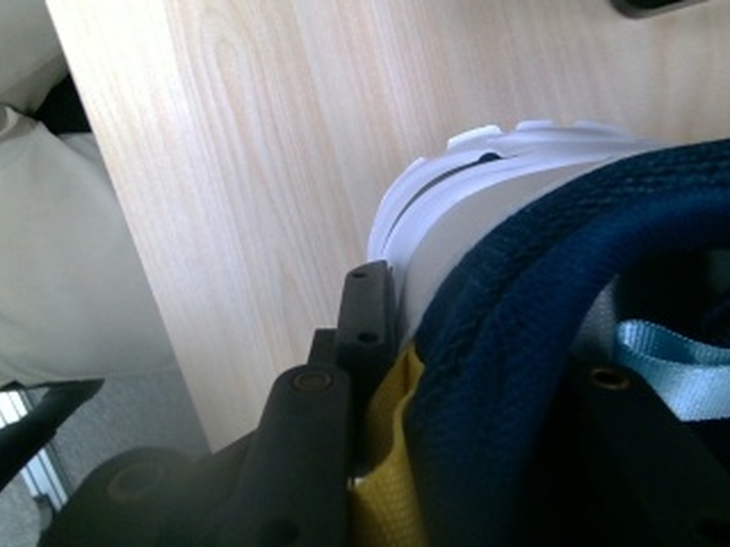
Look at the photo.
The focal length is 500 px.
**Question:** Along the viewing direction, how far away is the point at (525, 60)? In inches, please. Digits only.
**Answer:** 8.0

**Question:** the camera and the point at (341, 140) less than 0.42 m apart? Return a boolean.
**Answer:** true

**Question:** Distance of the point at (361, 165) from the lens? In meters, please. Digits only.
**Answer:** 0.223

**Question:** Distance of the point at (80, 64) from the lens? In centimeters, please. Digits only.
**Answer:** 23.1

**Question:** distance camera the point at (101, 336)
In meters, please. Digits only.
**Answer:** 0.352

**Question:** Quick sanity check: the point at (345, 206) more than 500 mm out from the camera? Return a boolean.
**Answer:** false

